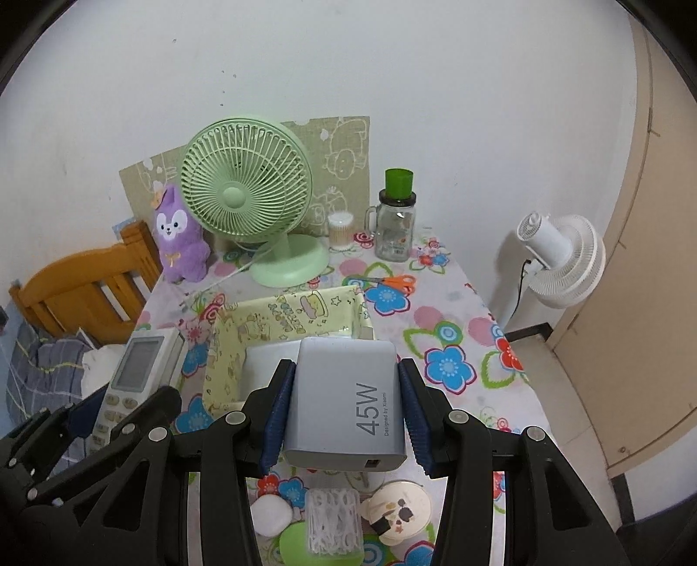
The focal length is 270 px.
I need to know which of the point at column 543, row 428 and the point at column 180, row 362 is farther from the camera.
the point at column 543, row 428
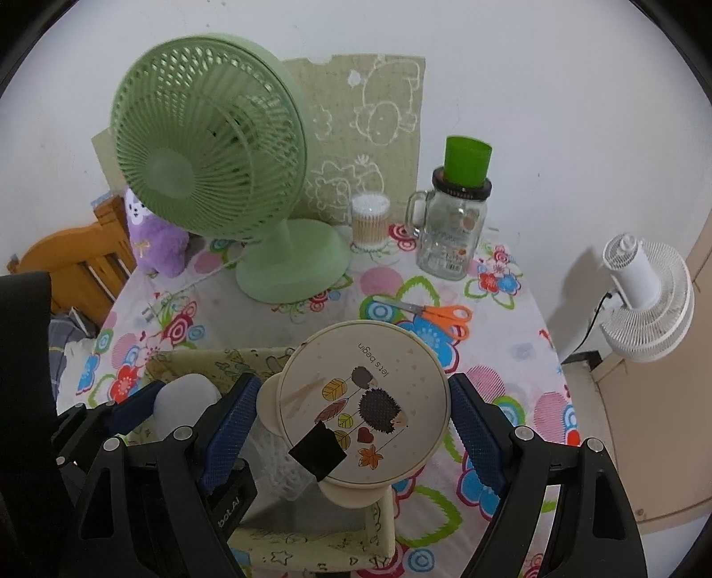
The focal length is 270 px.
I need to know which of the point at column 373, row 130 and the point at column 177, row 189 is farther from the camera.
the point at column 373, row 130
